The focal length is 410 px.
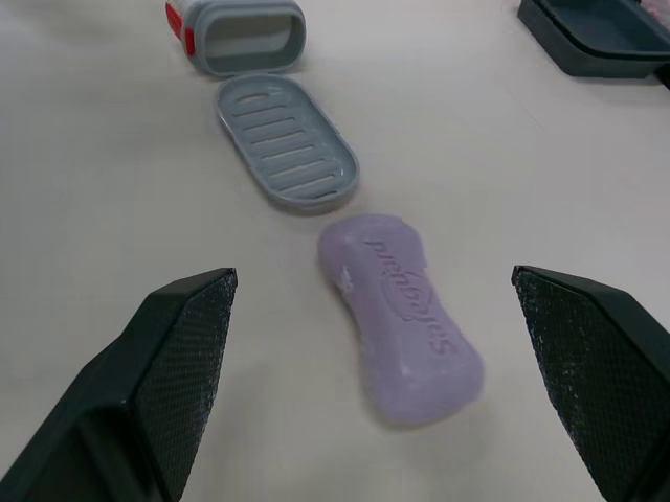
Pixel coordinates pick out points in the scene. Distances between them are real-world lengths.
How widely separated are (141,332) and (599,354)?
77 mm

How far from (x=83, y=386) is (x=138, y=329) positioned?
0.44 inches

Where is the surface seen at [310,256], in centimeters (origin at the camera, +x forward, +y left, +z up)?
(19.7, 1.3, -0.3)

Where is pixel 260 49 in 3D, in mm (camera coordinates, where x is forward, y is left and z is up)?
(263, 50, 131)

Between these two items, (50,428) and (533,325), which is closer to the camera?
(50,428)

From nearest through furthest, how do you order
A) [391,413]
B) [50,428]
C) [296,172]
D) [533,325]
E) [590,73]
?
1. [50,428]
2. [533,325]
3. [391,413]
4. [296,172]
5. [590,73]

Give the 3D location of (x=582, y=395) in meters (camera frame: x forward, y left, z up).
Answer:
(0.075, -0.045, -0.027)

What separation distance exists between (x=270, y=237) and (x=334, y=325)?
0.175ft

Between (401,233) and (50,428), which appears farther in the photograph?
(401,233)

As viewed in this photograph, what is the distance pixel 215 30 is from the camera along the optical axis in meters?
0.242

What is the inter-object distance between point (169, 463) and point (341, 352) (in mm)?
114

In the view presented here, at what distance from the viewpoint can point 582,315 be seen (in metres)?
0.075

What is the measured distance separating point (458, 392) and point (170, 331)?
4.52 inches

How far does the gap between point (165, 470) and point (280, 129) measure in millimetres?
203

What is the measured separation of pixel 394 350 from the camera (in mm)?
149

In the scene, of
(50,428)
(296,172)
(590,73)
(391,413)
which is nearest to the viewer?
(50,428)

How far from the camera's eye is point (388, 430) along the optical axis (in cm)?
15.8

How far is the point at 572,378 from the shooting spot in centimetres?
7.8

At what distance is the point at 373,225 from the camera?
0.179 m

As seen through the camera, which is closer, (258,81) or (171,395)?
(171,395)

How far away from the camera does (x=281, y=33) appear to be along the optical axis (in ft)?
0.857

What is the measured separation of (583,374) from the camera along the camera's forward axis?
7.5 centimetres

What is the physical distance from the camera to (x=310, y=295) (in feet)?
0.613
